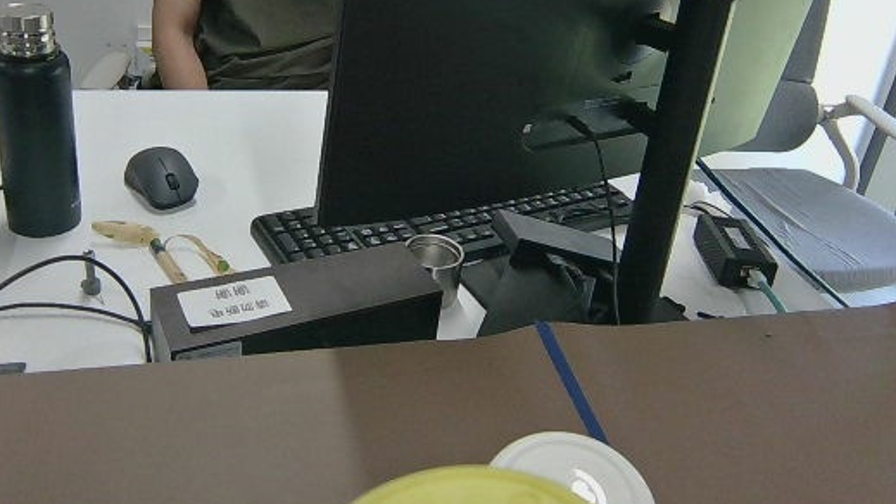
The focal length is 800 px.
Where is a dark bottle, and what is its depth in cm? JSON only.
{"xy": [30, 68], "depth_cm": 73.0}
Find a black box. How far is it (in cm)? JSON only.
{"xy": [372, 296], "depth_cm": 65.7}
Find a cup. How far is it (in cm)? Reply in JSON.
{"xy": [441, 254], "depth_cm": 77.2}
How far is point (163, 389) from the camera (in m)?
0.492
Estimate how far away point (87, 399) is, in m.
0.479
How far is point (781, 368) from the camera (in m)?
0.572
